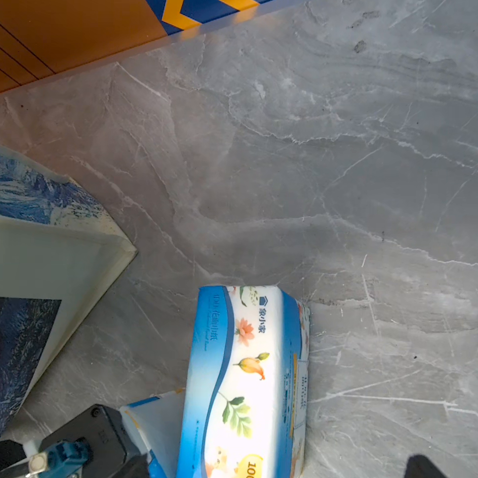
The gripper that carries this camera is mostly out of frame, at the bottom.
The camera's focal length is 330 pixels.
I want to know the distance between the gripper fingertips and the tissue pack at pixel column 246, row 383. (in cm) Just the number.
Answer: 12.0
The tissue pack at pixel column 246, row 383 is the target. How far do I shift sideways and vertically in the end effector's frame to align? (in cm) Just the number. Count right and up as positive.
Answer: [-2.2, -5.9]
